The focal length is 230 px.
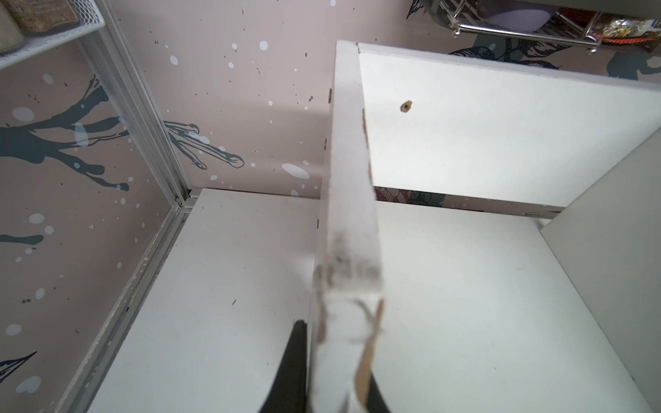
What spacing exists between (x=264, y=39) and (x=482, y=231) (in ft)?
1.247

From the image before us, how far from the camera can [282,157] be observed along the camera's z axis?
0.493 meters

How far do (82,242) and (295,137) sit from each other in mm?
368

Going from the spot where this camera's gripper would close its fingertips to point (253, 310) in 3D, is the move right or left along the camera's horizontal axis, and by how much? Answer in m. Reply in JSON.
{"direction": "left", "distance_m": 0.118}

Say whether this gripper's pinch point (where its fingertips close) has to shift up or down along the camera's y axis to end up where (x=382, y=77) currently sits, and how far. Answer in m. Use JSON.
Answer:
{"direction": "up", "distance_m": 0.113}

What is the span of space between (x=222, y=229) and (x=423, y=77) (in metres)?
0.441

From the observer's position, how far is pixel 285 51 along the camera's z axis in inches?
14.42

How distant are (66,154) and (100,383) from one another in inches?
11.93

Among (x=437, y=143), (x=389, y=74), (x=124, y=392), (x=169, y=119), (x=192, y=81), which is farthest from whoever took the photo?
(x=169, y=119)

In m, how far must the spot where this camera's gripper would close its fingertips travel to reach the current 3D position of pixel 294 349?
0.019

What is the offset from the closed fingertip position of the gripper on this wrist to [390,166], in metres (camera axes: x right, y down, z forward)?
(0.044, -0.074, 0.067)

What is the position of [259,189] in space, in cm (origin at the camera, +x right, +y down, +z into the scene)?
(-16.0, -2.9, 54.9)

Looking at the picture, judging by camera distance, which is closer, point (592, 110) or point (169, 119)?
point (592, 110)

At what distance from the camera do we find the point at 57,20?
0.200m

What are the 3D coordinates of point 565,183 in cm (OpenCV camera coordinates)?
(17.5, -1.3, 17.0)

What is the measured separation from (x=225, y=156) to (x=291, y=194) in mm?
165

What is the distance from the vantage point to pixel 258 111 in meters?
0.430

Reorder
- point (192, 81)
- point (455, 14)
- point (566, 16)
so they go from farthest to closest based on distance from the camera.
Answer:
point (192, 81), point (566, 16), point (455, 14)

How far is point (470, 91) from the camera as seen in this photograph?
128 millimetres

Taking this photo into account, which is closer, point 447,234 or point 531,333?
point 531,333

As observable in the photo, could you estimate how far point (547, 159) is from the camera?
0.514 feet

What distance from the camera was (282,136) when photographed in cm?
46.2

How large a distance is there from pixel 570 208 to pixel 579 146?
2.34 inches

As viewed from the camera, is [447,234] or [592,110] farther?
[447,234]

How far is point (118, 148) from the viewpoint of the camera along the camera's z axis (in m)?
0.389

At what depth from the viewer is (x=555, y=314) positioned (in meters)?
0.165

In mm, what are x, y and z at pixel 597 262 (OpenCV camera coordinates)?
(197, 41, 168)
